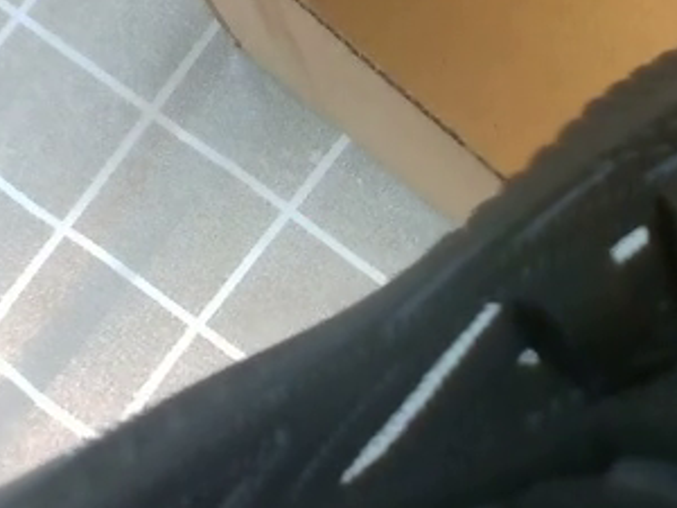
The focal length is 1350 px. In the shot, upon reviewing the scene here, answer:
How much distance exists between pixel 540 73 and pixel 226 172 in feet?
0.29

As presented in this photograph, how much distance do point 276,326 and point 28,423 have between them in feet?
0.23

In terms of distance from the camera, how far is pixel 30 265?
37.3cm

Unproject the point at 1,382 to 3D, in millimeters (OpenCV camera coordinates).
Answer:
(-89, 34, 370)

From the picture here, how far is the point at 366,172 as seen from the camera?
1.212 feet

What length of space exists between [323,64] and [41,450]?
14.5cm

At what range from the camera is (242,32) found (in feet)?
1.11

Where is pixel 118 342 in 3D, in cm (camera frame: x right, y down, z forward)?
(-5.8, 2.4, 36.9)

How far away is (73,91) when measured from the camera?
0.38m

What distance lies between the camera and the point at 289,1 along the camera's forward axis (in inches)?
9.70

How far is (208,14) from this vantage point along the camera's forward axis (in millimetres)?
377

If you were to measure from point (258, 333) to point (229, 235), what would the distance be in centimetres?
2.8

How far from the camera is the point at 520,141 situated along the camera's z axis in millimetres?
349

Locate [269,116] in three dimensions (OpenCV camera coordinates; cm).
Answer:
(-1.9, -3.8, 37.3)

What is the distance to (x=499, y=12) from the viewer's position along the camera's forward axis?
1.163 ft

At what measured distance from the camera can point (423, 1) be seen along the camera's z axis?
0.36 meters
